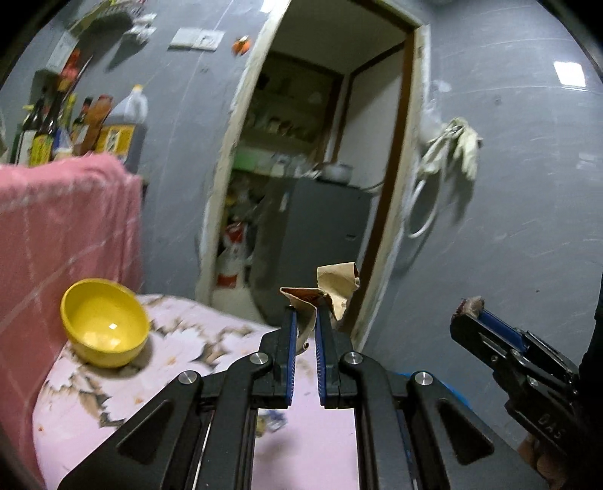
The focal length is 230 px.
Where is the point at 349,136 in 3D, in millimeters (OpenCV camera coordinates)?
(374, -945, 1671)

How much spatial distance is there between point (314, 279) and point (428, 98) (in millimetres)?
1132

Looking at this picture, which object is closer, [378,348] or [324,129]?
[378,348]

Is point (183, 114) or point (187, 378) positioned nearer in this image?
point (187, 378)

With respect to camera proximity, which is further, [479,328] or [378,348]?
[378,348]

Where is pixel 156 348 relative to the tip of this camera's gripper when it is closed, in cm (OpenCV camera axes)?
(-22.2, 10.9, 14.8)

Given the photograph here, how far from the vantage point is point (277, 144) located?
1.899 m

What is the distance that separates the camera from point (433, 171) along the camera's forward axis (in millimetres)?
737

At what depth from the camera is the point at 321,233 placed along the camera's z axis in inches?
48.18

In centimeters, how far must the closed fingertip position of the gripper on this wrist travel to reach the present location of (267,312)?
121.7

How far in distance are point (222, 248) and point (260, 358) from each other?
1.625 m

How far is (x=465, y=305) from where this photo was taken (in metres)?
0.122

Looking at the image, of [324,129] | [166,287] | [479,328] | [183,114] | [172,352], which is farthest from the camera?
[324,129]

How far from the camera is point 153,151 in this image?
0.537 metres

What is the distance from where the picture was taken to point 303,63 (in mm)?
1638

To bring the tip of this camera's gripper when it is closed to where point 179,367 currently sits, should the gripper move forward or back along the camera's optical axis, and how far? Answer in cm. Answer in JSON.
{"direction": "forward", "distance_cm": 13.6}

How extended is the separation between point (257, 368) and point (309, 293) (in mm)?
60

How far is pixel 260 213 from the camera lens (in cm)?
159.8

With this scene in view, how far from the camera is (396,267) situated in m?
0.970

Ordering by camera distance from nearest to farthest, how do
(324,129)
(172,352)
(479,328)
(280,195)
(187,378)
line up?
(187,378) → (479,328) → (172,352) → (280,195) → (324,129)

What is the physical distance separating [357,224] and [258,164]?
1078 millimetres

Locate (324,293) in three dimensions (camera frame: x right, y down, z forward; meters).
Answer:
(0.012, 0.022, 0.128)

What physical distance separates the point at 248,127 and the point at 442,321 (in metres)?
1.925

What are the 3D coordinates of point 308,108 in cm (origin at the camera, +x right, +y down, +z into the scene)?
(4.8, -132.7, 182.0)

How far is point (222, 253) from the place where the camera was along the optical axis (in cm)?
159.1

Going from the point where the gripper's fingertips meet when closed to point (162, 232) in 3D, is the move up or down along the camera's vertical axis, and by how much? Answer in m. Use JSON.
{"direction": "up", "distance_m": 0.101}

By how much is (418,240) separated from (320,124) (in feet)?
5.023
